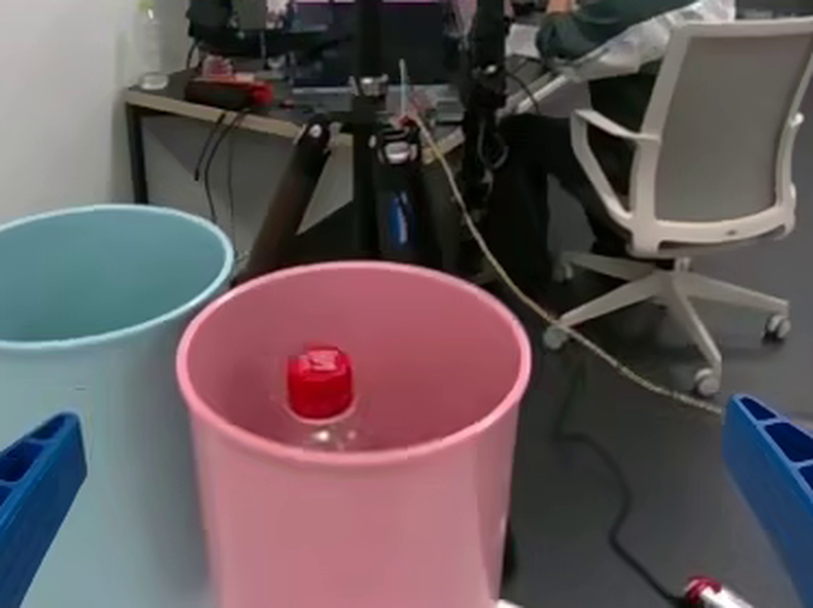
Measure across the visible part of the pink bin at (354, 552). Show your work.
Actual size ≈ 14.1 cm
Opposite edges: (205, 533), (506, 533)
Apparent size = 506 − 205 = 301 px
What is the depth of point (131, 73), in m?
1.990
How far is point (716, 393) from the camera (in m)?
2.128
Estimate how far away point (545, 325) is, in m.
2.401
